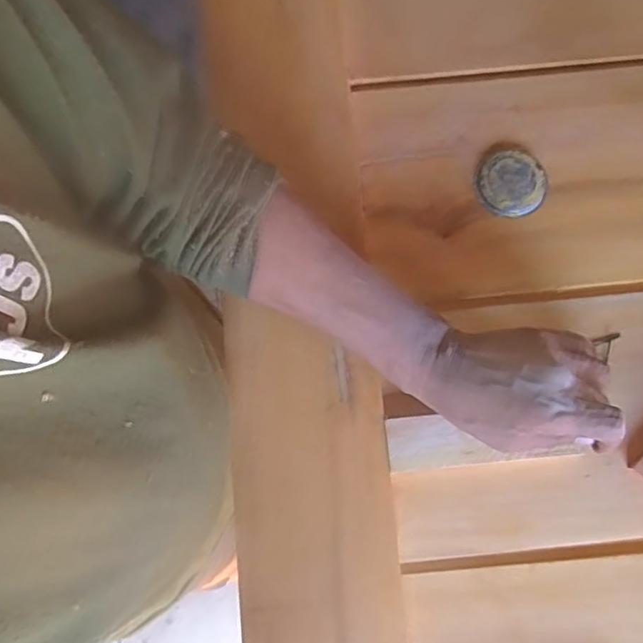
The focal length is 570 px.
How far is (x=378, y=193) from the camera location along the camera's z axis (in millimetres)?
509

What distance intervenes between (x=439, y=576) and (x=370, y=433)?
124 millimetres

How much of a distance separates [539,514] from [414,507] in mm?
99

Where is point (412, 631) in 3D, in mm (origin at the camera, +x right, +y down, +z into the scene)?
(70, 237, 407)

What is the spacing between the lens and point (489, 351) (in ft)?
1.30

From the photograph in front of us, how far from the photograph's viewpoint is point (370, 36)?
0.54 metres

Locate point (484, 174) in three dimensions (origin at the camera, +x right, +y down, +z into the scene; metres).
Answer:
(0.143, -0.126, 0.496)

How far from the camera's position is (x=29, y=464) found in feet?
0.79

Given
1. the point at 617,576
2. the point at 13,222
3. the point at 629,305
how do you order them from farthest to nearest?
1. the point at 629,305
2. the point at 617,576
3. the point at 13,222

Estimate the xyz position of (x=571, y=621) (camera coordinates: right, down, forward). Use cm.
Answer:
(19.2, 23.0, 39.9)

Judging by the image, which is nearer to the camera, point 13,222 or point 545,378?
point 13,222

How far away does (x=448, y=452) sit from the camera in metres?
0.43

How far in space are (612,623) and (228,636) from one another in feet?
3.52

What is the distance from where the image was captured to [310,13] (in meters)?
0.55

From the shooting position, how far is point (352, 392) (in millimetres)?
455

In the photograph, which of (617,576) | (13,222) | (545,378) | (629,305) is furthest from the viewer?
(629,305)

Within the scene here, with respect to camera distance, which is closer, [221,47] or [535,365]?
[535,365]

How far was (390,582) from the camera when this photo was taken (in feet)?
1.37

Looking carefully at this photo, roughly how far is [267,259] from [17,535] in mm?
217

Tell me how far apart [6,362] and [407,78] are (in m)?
0.44

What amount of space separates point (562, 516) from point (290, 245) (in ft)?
0.96

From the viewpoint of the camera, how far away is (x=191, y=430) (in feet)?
1.14

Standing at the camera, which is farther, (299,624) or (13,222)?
(299,624)
